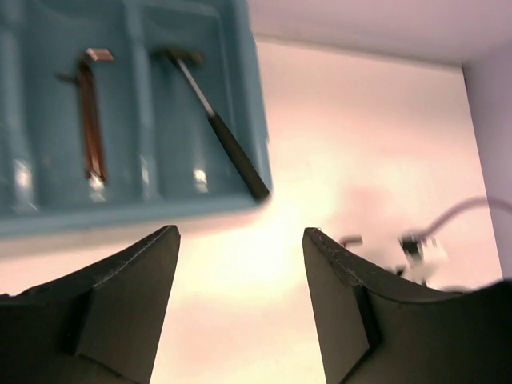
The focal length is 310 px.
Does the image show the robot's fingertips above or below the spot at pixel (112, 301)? The robot's fingertips appear above the spot at pixel (112, 301) in the image.
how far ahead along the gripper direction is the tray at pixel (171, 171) Still 0.196 m.
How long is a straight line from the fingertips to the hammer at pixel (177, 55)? Approximately 0.331 m.
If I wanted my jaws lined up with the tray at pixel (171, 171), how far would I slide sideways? About 0.100 m to the left.
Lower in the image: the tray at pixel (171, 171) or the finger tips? The finger tips are lower in the image.
